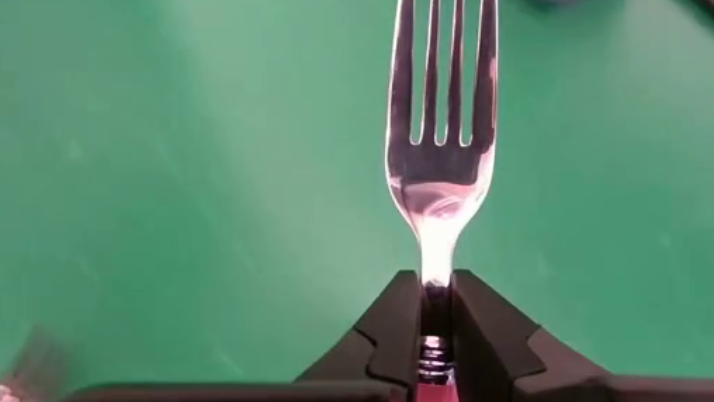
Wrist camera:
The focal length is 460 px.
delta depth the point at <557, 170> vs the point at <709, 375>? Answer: about 5.4 cm
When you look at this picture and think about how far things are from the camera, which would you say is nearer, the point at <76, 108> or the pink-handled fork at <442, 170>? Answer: the pink-handled fork at <442, 170>
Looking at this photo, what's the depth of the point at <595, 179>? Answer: about 27.5 cm
